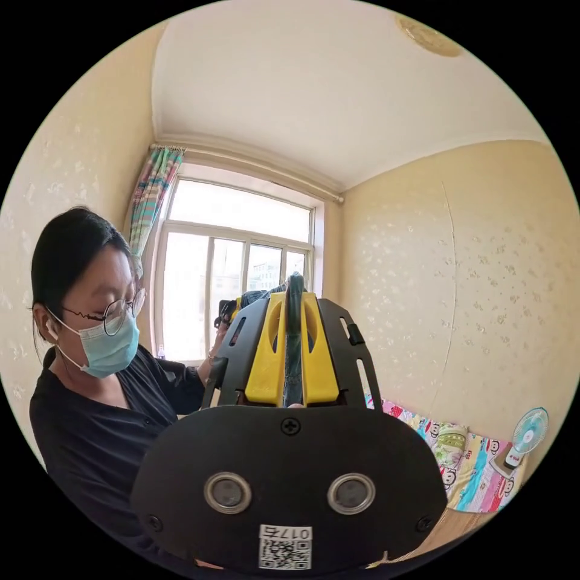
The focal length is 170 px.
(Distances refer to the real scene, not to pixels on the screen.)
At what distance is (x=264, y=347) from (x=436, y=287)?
1777 mm

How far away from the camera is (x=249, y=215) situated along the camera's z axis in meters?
1.911

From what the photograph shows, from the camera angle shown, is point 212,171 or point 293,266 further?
point 293,266

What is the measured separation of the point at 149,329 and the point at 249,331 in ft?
5.795

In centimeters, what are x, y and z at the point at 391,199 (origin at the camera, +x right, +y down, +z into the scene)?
(118.3, -111.3, 157.6)

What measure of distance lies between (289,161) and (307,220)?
88.8cm

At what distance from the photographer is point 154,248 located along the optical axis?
1227mm

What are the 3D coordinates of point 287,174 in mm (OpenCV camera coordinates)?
(-28, -1463, 1744)

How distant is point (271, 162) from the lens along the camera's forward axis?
5.388ft

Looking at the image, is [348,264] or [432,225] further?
[348,264]

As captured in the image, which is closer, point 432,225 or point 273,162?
point 432,225

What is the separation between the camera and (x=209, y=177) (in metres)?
1.545

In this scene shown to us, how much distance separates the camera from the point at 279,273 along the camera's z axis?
212.2 centimetres

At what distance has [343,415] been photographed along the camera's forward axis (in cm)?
4.6

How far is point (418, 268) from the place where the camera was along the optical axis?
1367 millimetres

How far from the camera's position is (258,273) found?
197.6 cm

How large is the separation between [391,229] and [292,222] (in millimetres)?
1282

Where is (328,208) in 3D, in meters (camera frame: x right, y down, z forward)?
(0.545, -1.225, 2.161)

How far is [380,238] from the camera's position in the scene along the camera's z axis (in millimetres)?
1749

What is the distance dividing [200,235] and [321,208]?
1.613 metres

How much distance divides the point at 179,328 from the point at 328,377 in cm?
192.4
